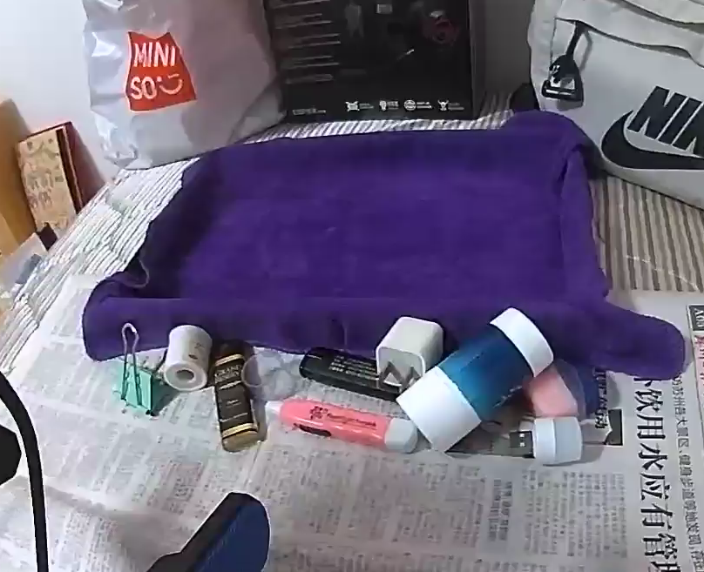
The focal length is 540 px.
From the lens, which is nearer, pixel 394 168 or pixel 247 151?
pixel 394 168

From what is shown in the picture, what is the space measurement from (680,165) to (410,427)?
279mm

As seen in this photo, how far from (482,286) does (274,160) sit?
0.803 ft

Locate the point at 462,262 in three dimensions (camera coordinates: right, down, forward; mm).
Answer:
(74, -16, 356)

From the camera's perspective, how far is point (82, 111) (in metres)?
0.81

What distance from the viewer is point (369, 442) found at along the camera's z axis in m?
0.27

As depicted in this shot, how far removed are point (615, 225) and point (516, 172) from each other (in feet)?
0.30

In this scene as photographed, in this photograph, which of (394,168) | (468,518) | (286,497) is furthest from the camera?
(394,168)

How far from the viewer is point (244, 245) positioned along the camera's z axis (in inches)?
16.89

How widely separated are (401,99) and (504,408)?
0.37m

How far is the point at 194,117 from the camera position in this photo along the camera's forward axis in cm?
54.2

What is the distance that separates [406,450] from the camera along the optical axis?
0.26 meters

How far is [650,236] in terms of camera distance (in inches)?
13.59

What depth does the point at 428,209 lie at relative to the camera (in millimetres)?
410

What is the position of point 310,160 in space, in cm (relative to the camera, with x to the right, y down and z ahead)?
(-4.0, -11.2, 47.5)

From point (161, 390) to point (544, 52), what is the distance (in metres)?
0.39

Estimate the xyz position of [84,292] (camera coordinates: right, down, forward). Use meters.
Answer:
(-0.247, -0.001, 0.445)

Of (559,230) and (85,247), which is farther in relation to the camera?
(85,247)

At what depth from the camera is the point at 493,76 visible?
1.852 feet

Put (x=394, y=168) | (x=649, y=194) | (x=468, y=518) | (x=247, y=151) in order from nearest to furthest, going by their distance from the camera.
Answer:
(x=468, y=518) < (x=649, y=194) < (x=394, y=168) < (x=247, y=151)

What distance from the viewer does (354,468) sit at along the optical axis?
0.27 m

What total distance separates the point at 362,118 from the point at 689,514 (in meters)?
0.49
